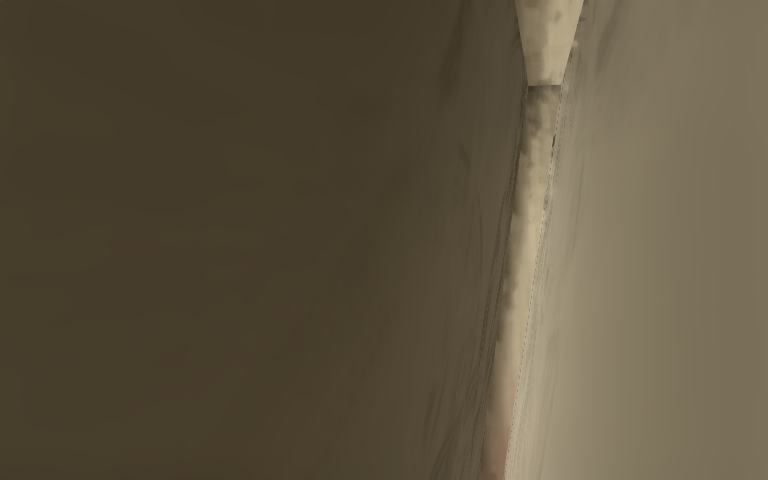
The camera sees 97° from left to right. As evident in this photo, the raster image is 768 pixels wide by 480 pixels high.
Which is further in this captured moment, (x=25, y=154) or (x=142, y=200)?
(x=142, y=200)

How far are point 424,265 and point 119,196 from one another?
318 mm

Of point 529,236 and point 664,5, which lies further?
point 529,236

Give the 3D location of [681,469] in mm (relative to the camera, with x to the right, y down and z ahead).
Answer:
(76, 59, 88)

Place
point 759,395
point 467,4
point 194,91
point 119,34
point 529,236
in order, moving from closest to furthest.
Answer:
point 759,395 → point 119,34 → point 194,91 → point 467,4 → point 529,236

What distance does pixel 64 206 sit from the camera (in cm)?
8.3

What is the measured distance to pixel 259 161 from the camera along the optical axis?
5.48 inches

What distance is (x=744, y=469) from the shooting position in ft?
0.215

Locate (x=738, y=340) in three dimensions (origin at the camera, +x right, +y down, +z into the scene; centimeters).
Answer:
(7.5, 2.1, 7.3)

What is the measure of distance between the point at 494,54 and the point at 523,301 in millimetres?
1609

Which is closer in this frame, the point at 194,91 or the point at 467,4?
the point at 194,91

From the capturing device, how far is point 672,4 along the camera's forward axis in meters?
0.148

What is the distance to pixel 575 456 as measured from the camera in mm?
212

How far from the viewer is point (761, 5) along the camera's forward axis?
0.268 feet

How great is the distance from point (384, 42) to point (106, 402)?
0.764ft

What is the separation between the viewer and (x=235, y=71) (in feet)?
0.404

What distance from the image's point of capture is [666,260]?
0.116 metres

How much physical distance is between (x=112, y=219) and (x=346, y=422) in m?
0.213

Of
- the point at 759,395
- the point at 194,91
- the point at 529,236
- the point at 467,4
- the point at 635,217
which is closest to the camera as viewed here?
the point at 759,395

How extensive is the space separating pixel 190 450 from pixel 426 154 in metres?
0.292

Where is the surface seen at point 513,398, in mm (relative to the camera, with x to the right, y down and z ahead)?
(797, 975, 2108)

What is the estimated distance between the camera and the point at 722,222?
8.5 centimetres

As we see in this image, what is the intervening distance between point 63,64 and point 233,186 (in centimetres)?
5.6
